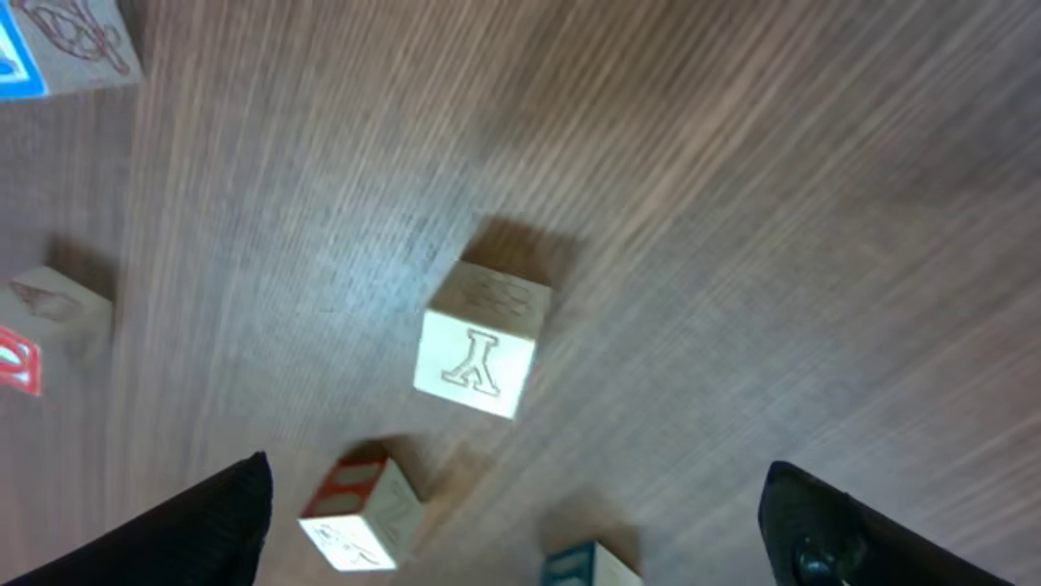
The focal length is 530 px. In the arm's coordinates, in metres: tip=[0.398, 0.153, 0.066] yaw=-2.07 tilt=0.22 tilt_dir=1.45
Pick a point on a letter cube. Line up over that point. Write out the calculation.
Letter cube: at (482, 347)
Where the gripper would land: (567, 286)
Error right in the image ~ -0.020 m
Error up in the image ~ -0.005 m
Image right, in the arm's axes = (cos(yaw), sin(yaw)) = (cos(-2.07), sin(-2.07)) = (-0.479, -0.878)
Image up, in the arm's axes = (-sin(yaw), cos(yaw)) = (0.878, -0.479)
Move = error right * image right + error up * image up = -0.020 * (-0.479, -0.878) + (-0.005) * (0.878, -0.479) = (0.005, 0.020) m
New position = tip + move = (0.398, 0.153) + (0.005, 0.020) = (0.403, 0.173) m
Distance to move = sqrt(0.005**2 + 0.020**2) = 0.021 m
Already lined up (within 0.02 m)? 0.021 >= 0.02, so no
